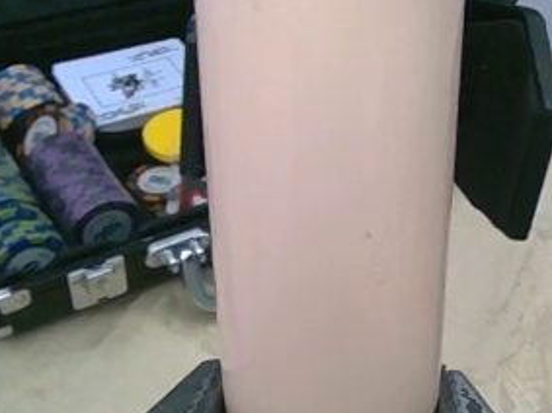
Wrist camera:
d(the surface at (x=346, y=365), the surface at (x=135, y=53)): 20 in.
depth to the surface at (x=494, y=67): 6 in.
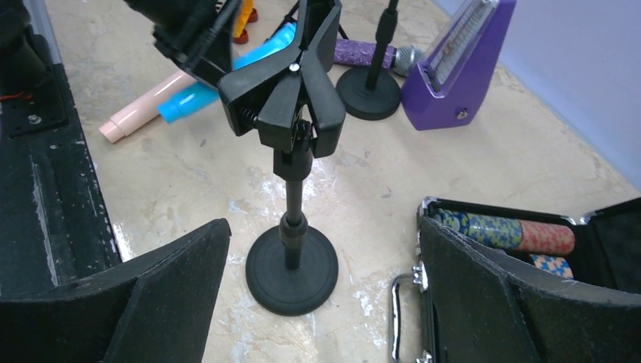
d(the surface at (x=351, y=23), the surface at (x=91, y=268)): 23 in.
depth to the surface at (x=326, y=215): 17 in.
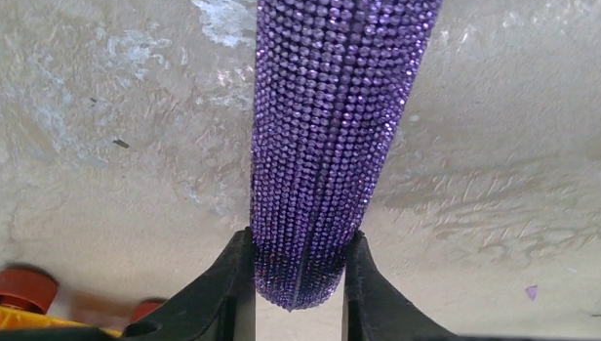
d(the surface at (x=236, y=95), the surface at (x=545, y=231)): 5 in.
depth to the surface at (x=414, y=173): 6 in.
